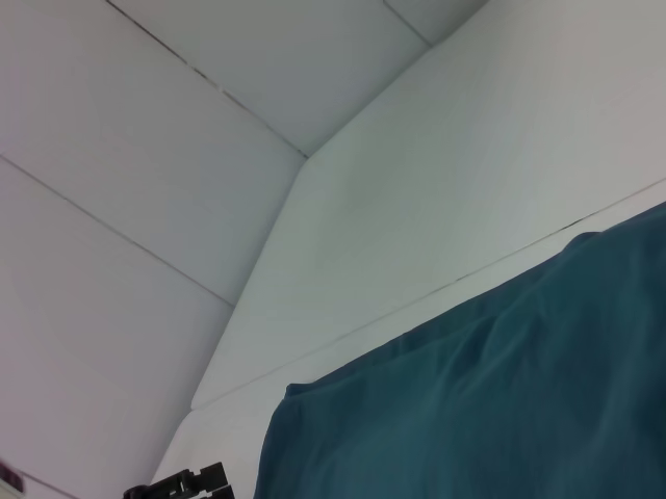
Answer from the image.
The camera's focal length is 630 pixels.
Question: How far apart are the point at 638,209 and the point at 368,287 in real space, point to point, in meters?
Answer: approx. 0.327 meters

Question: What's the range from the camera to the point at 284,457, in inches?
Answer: approx. 23.6 inches

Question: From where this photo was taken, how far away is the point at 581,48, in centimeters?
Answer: approx. 61.6 centimeters

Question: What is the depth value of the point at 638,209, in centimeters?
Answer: approx. 41.6 centimeters

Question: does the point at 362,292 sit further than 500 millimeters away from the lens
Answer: yes

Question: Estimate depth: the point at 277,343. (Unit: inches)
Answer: approx. 32.4 inches

